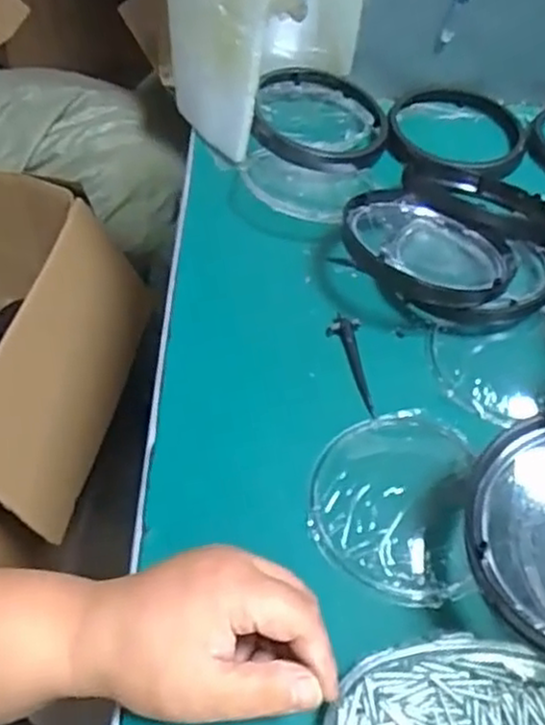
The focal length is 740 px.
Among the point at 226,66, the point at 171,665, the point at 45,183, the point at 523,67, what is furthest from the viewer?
the point at 45,183

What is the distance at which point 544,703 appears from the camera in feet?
1.26

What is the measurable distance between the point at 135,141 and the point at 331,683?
4.108 feet

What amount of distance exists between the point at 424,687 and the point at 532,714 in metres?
0.06

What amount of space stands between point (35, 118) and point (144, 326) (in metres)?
0.55

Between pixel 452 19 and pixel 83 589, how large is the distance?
1.984 ft

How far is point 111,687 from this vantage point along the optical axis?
0.36 meters

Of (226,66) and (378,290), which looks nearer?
(378,290)

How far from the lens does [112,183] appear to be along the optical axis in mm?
1389

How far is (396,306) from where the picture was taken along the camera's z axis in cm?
57.3

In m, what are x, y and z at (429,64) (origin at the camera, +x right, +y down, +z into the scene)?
(0.161, -0.307, 0.733)

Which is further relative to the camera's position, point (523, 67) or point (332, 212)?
point (523, 67)

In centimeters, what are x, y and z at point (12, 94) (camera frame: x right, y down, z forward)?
(-50.1, -52.0, 141.6)

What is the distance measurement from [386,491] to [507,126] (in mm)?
476

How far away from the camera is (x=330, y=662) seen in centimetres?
36.3

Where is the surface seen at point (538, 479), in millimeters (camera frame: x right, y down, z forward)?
(150, 65, 415)

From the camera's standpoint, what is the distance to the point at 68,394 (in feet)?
3.56

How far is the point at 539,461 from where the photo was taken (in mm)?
414

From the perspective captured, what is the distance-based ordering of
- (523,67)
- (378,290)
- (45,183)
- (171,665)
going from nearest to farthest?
(171,665) < (378,290) < (523,67) < (45,183)

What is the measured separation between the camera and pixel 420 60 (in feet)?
2.39

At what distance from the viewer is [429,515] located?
448mm

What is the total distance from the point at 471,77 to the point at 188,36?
293 millimetres

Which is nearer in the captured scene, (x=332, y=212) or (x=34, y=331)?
(x=332, y=212)
